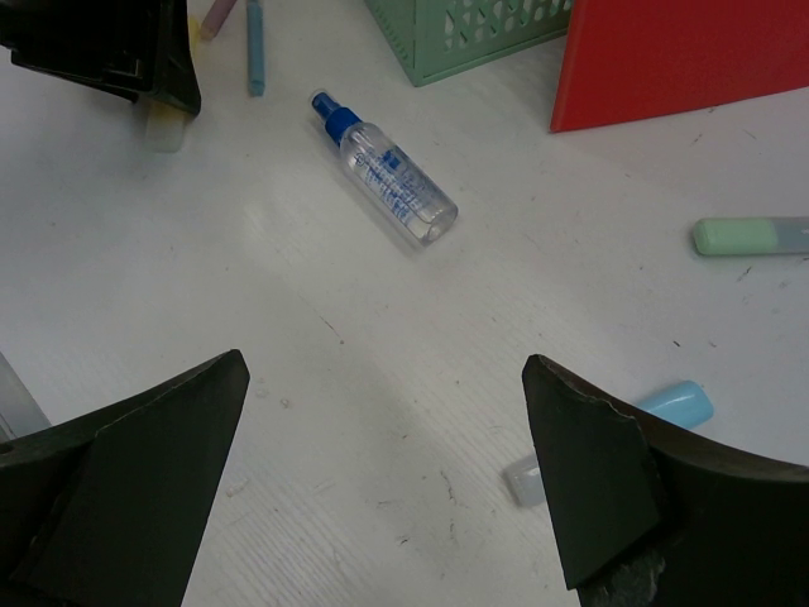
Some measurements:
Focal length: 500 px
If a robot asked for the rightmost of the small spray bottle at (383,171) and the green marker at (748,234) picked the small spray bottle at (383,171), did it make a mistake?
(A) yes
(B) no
(A) yes
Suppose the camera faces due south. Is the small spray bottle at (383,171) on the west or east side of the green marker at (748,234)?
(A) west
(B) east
(B) east
